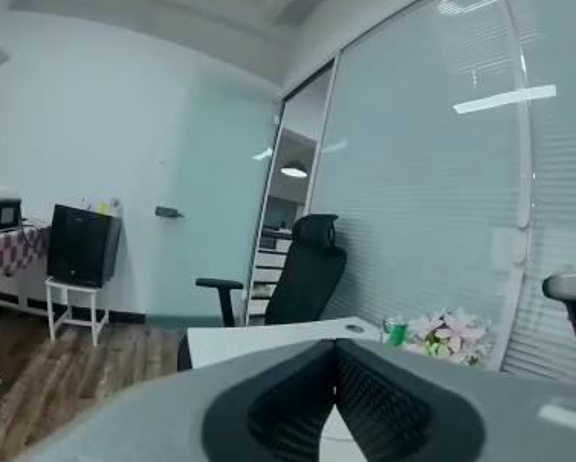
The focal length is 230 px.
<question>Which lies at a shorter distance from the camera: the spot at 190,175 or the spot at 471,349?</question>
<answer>The spot at 471,349</answer>
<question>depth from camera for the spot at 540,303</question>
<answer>0.35m</answer>
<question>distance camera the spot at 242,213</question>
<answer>2.20m</answer>
